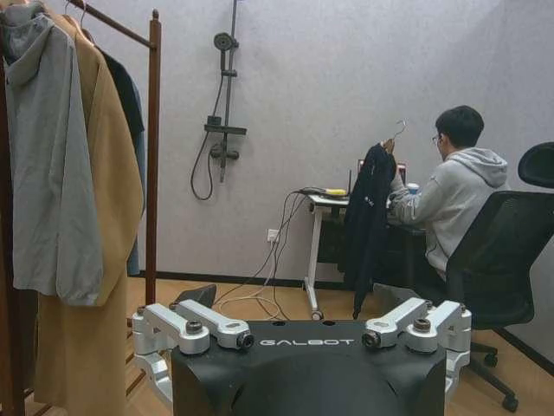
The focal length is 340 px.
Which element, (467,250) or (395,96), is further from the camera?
(395,96)

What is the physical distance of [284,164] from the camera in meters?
2.387

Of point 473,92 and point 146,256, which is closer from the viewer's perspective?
point 146,256

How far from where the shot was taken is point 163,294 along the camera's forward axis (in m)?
2.240

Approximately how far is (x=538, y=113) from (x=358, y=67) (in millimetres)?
1094

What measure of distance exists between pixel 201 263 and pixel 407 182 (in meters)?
1.593

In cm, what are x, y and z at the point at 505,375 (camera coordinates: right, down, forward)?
(114.4, 81.8, 170.4)

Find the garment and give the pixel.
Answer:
(365, 217)

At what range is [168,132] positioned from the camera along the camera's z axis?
7.543 ft

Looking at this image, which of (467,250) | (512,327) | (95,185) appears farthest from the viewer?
(512,327)

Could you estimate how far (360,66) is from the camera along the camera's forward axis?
7.536ft

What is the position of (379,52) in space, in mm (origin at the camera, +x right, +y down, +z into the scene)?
(681, -1081, 2288)

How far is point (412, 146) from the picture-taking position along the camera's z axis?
2.419 m

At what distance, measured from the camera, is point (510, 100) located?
214.5cm

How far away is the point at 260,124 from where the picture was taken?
232.8 cm

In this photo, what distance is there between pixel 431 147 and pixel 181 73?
1783mm

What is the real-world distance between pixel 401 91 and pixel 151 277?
1984mm

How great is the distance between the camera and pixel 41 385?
1.004 meters
